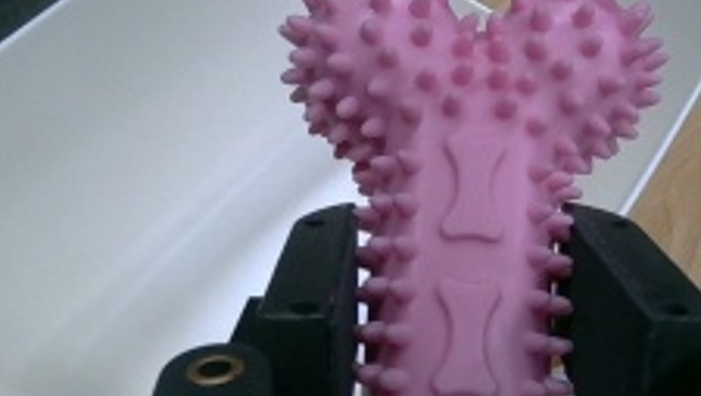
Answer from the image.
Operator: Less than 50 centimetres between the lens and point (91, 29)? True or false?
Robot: True
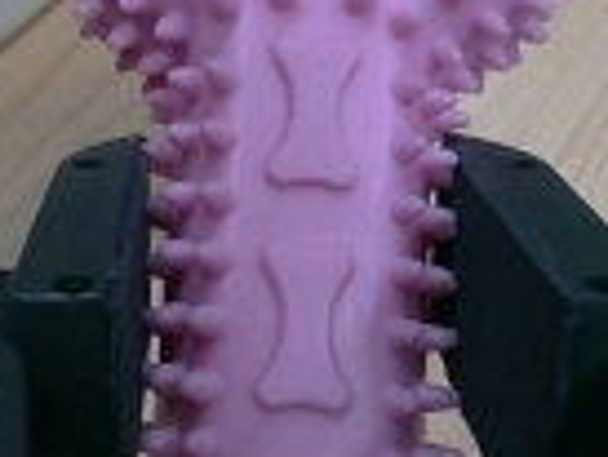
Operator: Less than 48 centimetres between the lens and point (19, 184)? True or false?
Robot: True
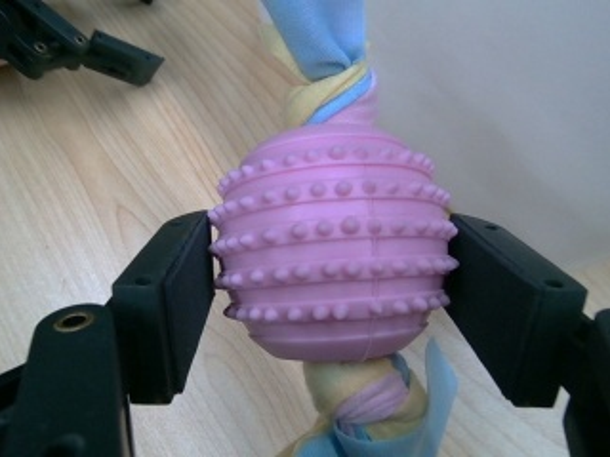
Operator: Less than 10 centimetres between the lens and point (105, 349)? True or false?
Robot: True
